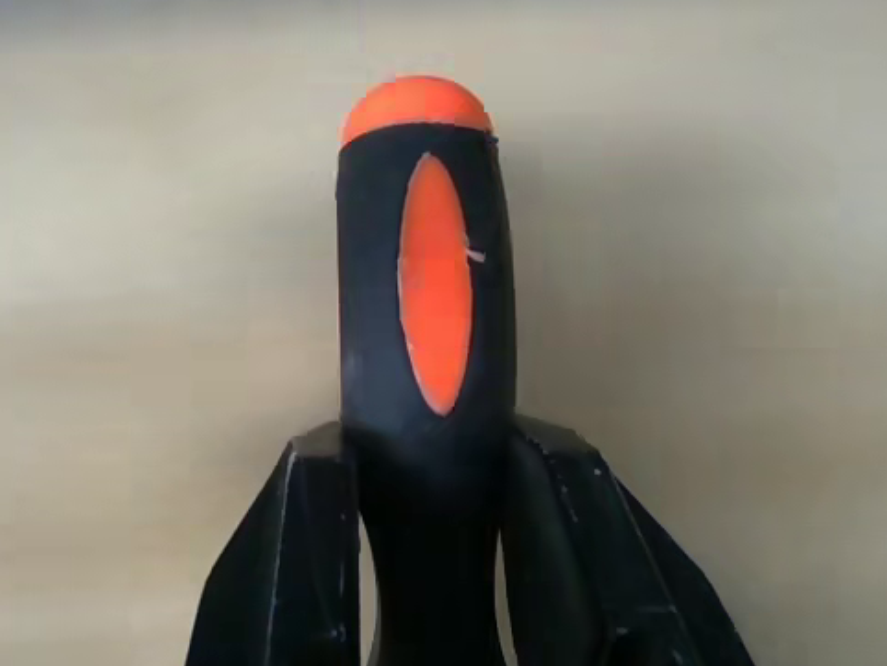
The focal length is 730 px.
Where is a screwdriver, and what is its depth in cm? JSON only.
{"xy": [426, 357], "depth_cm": 8.8}
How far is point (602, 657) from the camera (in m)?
0.066
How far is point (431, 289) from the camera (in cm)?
8.8
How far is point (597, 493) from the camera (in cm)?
7.6
